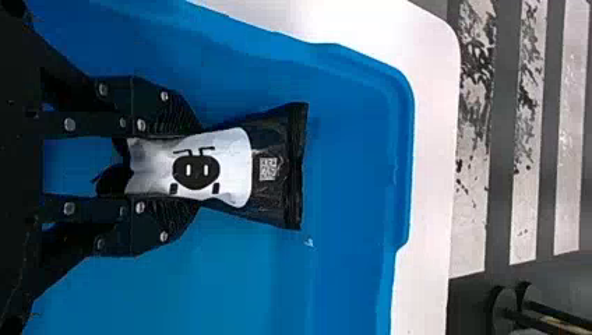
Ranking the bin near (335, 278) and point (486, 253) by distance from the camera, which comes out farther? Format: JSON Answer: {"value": "point (486, 253)"}
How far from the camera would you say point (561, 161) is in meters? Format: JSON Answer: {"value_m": 2.45}
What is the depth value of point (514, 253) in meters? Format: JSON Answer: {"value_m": 2.05}
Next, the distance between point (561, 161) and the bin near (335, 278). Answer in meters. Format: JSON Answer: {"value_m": 3.08}
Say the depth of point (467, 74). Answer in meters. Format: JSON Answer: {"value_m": 1.71}
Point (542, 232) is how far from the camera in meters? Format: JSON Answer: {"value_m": 2.28}
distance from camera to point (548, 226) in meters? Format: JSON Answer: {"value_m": 2.33}
